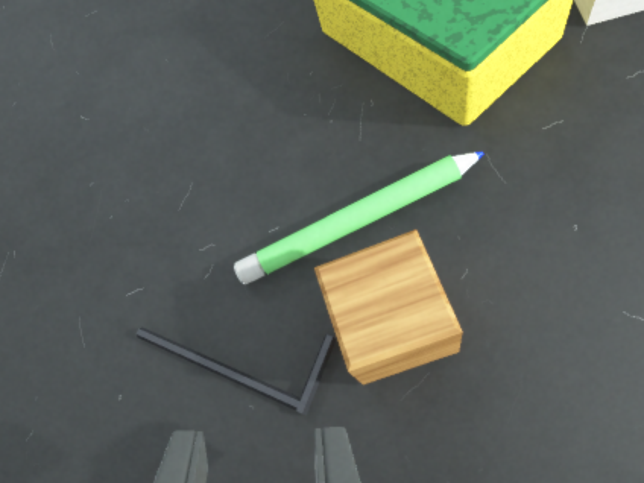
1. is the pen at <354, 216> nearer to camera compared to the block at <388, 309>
No.
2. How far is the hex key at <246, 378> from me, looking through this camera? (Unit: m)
~0.180 meters.
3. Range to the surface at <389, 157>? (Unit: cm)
~20.6 centimeters.
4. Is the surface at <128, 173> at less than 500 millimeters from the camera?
Yes.
